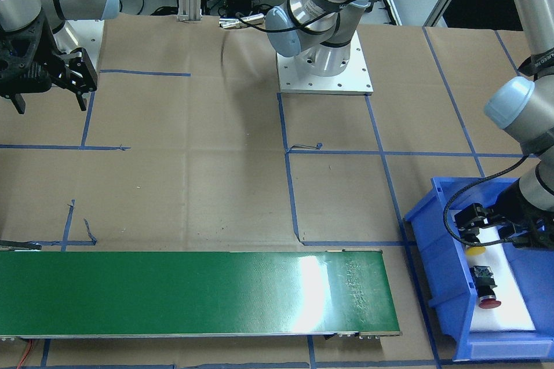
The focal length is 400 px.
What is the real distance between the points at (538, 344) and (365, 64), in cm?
76.8
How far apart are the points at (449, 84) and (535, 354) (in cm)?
71.6
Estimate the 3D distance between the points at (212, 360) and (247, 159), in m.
0.451
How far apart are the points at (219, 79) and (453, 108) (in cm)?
63.5
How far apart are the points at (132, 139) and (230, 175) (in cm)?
25.5
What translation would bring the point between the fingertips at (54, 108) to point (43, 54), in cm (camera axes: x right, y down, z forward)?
3.6, -4.4, -12.4
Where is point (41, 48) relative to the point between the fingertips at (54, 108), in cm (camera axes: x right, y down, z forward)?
3.7, -4.8, -13.2
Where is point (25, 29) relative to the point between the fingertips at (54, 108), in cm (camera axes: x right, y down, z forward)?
3.2, -6.0, -16.3
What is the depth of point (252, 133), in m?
1.009
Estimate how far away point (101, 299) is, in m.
0.721
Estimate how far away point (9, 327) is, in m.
0.690
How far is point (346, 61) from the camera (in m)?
1.102
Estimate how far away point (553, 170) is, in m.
0.600
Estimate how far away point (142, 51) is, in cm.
113.3
